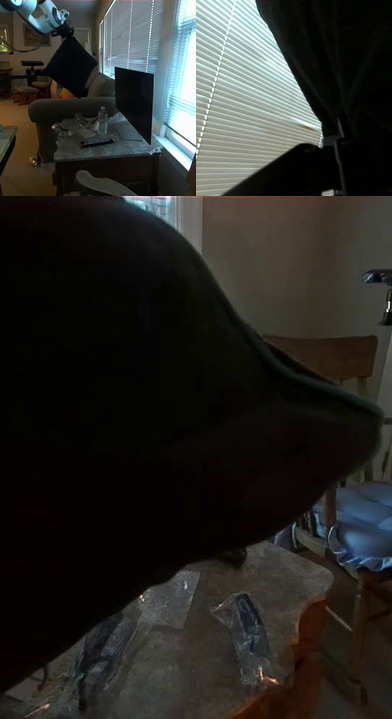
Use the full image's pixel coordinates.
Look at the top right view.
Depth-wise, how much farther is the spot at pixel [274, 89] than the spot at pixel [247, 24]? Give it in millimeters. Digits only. 198
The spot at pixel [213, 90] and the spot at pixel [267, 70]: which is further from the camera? spot at pixel [267, 70]
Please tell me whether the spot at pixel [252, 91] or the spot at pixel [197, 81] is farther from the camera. spot at pixel [252, 91]
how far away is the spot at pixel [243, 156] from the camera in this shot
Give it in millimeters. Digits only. 1067
